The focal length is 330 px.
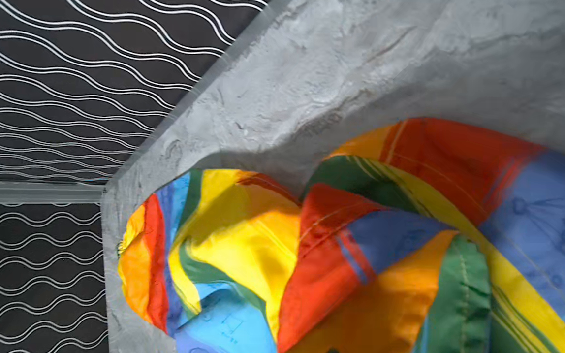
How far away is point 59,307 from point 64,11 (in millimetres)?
590

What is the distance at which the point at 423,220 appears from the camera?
133 millimetres

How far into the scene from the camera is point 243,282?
21.9cm

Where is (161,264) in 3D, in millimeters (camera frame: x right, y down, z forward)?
(-138, 96, 387)

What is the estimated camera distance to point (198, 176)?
341mm

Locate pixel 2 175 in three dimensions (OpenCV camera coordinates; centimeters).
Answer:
(-51.9, 0.2, 66.5)

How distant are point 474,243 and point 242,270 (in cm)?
13.9

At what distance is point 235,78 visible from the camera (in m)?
0.333

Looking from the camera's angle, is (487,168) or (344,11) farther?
(344,11)

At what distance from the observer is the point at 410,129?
0.168 metres

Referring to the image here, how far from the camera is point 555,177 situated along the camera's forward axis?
121 mm

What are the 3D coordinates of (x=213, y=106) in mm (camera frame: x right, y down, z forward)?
(-71, -67, 363)

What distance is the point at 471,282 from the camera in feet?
0.418

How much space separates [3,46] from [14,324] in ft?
1.715

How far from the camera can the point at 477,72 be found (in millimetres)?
159

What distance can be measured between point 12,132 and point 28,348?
1.290 feet

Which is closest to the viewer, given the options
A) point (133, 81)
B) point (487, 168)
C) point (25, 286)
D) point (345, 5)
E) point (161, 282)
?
point (487, 168)

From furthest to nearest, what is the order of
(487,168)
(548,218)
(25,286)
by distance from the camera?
(25,286) → (487,168) → (548,218)

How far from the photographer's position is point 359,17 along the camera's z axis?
21.8cm

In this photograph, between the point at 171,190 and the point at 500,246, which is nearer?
the point at 500,246

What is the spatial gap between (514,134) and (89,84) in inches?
18.01

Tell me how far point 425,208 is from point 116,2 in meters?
0.318
